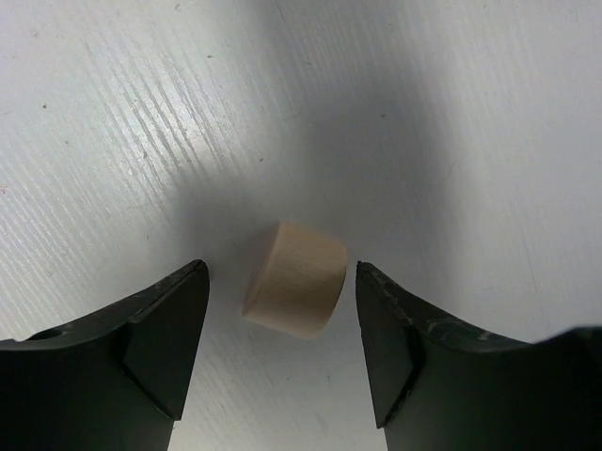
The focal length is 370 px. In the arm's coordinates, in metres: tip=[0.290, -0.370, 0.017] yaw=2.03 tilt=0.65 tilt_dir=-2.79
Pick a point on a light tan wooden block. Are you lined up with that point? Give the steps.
Light tan wooden block: at (294, 278)
Where the gripper would land, going straight down: (280, 270)
Offset right in the picture: about 0.004 m
Offset up in the picture: about 0.002 m
Picture right, in the arm's axes = (cos(yaw), sin(yaw)) = (cos(2.03), sin(2.03)) = (-0.443, 0.896)
Picture up, in the arm's axes = (-sin(yaw), cos(yaw)) = (-0.896, -0.443)
Move = offset right * picture right + offset up * picture up = 0.004 * (-0.443, 0.896) + 0.002 * (-0.896, -0.443) = (-0.004, 0.003) m
Goal = tip + move = (0.290, -0.370) + (-0.004, 0.003) = (0.286, -0.367) m
Length of the move = sqrt((-0.004)^2 + 0.003^2) = 0.005 m
Lined up (within 0.02 m)? 0.005 < 0.02, so yes
